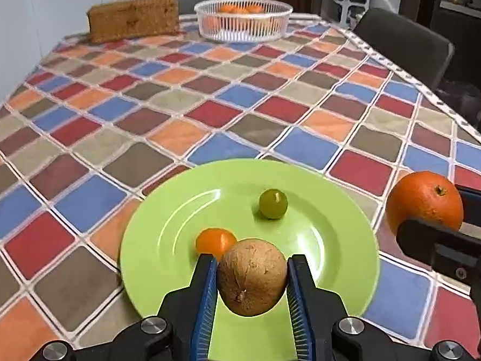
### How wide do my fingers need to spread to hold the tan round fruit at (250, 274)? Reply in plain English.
Just about 2.2 cm.

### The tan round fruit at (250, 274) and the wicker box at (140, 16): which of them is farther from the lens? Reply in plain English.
My answer is the wicker box.

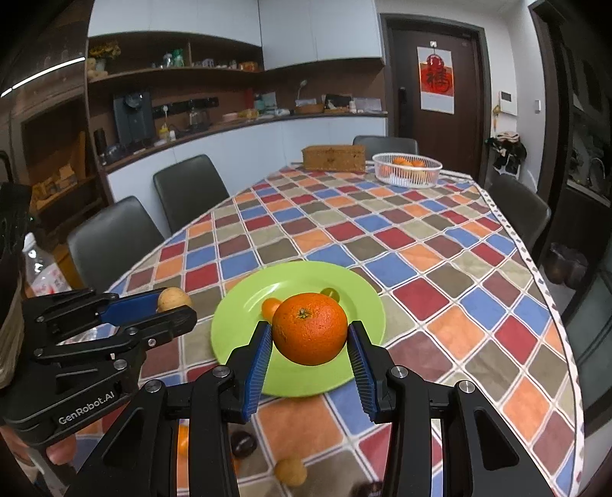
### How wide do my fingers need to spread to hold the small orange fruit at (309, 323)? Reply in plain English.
Just about 3.7 cm.

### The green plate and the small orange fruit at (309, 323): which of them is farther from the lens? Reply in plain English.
My answer is the green plate.

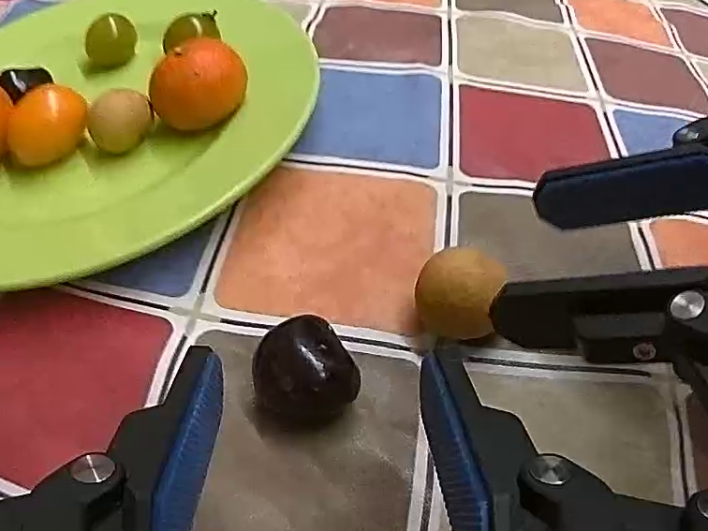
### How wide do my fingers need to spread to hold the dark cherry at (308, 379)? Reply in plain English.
Just about 2.6 cm.

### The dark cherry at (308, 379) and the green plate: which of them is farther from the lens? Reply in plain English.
My answer is the green plate.

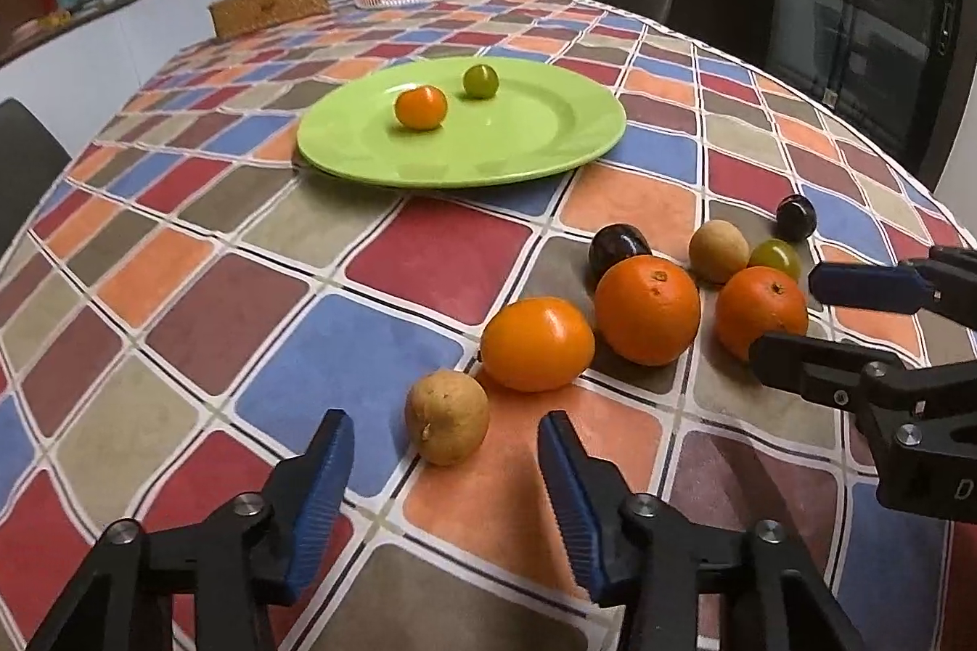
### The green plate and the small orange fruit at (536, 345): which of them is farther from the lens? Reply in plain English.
My answer is the green plate.

